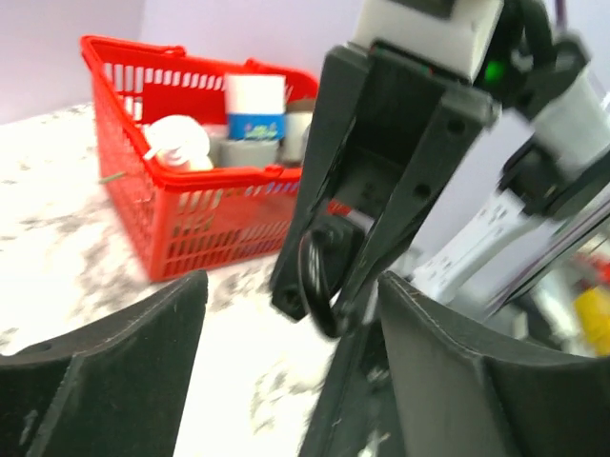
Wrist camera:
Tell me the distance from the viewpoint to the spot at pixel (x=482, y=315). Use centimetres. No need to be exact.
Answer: 85cm
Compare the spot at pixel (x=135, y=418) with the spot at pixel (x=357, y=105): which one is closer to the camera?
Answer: the spot at pixel (x=135, y=418)
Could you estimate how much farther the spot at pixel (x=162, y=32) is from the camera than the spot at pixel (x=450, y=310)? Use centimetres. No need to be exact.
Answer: 74cm
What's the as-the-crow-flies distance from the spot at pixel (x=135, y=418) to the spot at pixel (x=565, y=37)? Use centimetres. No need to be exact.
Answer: 31cm
